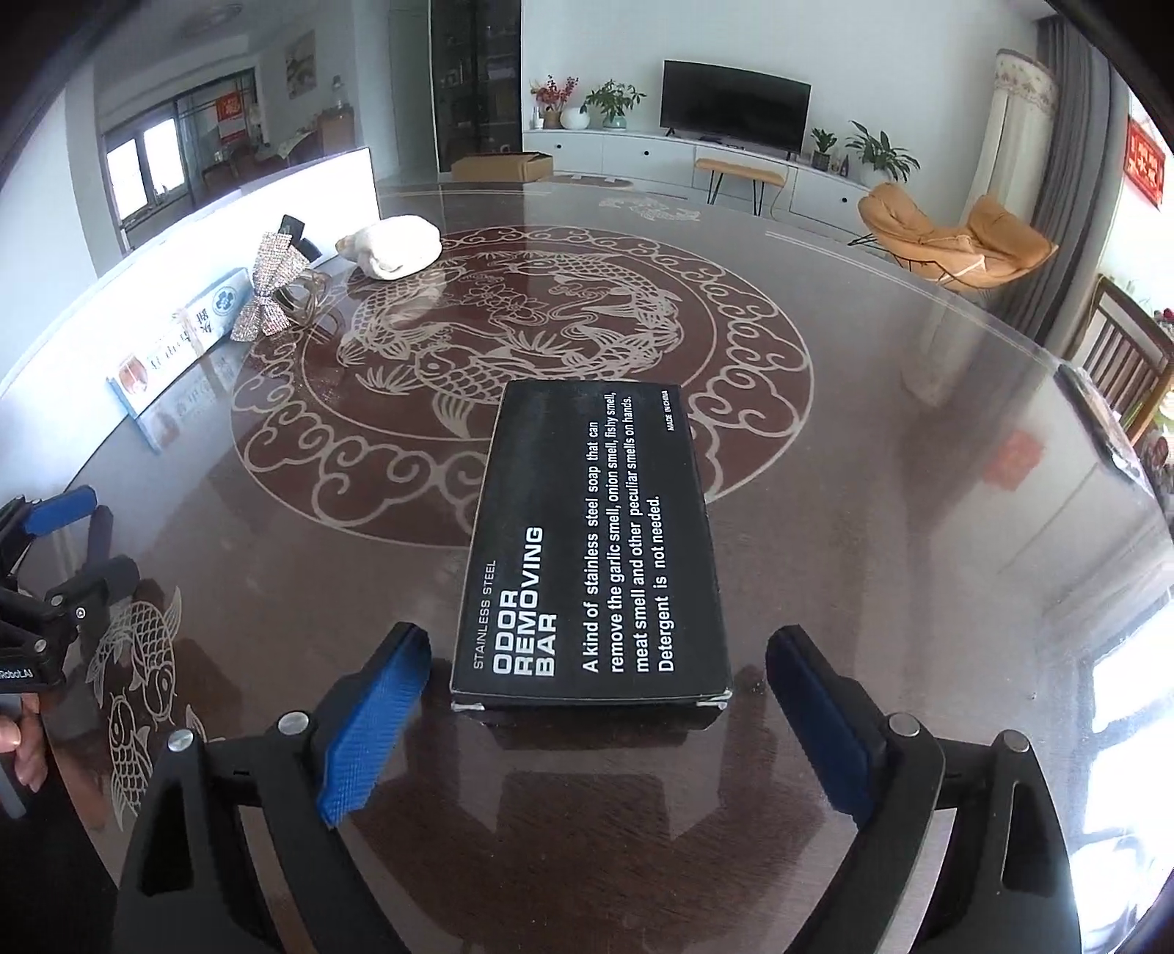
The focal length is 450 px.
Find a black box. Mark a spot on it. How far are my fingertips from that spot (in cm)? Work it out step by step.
Where the fingertips would meet: pixel (598, 628), depth ≈ 12.9 cm
Black box: pixel (588, 601), depth ≈ 9.5 cm
Forward = object depth − fingertip depth = 9.5 − 12.9 = -3.4 cm
Right of the fingertips ≈ -0.2 cm
Down from the fingertips ≈ -1.6 cm
Distance = √(forward² + right² + down²) = √((-3.4)² + (-0.2)² + (-1.6)²) = 3.8 cm
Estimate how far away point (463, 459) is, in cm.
16.7
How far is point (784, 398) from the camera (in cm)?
19.7
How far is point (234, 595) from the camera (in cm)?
12.5
